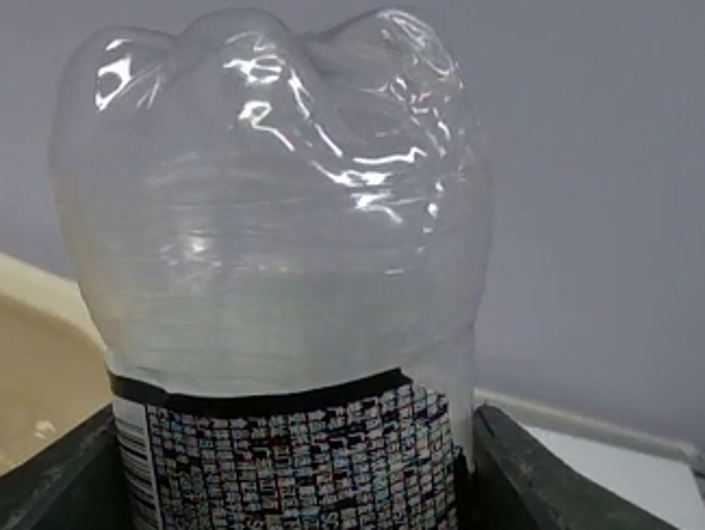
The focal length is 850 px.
Q: The point at 495,463: more than 5 cm from the lens or not? (yes/no)
A: Yes.
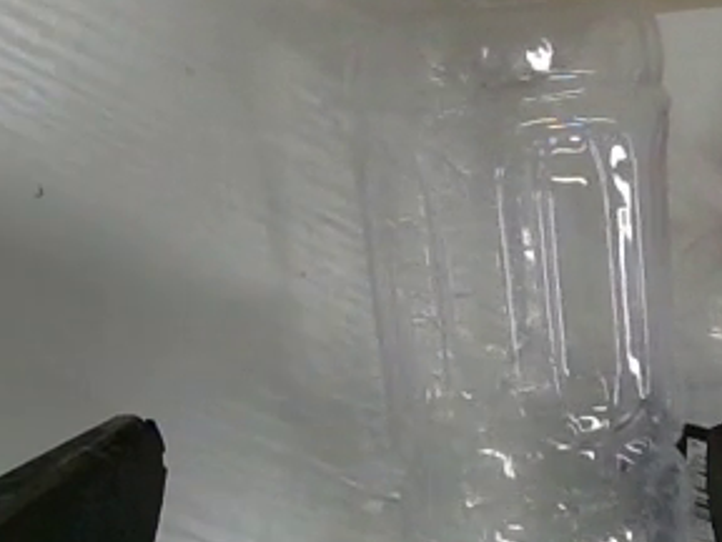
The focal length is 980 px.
Q: The point at 407,309: more than 30 cm from the lens or not? (yes/no)
A: No.
